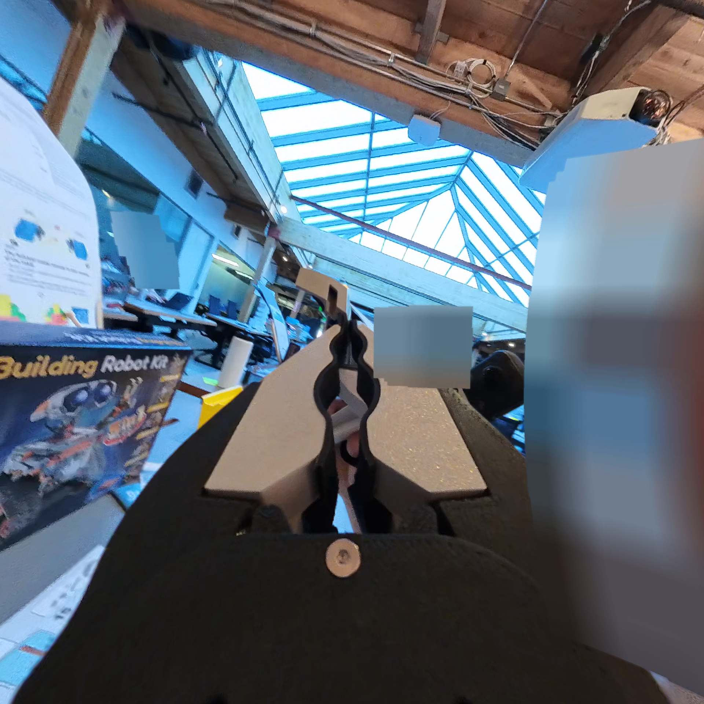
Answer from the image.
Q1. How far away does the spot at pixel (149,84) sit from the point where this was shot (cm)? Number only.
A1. 406.3

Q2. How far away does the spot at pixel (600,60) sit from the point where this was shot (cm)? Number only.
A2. 204.6

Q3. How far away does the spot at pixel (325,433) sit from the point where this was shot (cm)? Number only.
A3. 7.7

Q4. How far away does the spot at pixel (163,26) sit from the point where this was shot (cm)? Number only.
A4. 235.5

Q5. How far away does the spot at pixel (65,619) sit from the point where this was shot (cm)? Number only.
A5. 25.9

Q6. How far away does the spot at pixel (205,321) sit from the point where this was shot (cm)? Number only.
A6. 318.4

